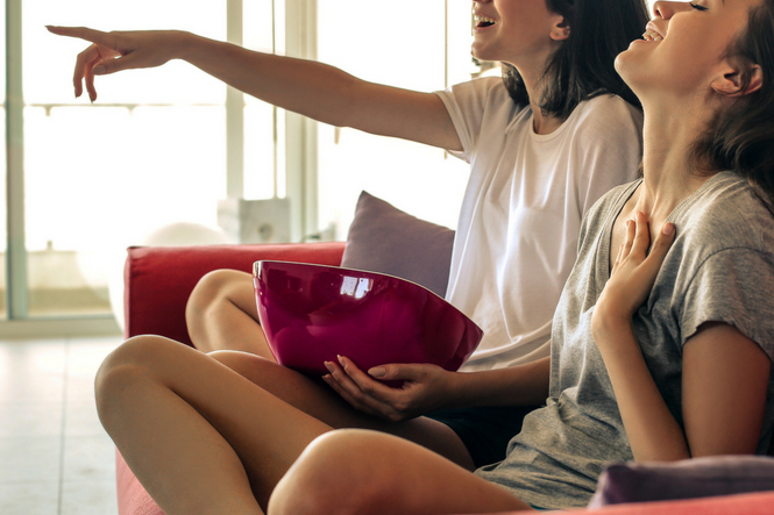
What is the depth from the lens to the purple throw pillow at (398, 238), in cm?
162.4
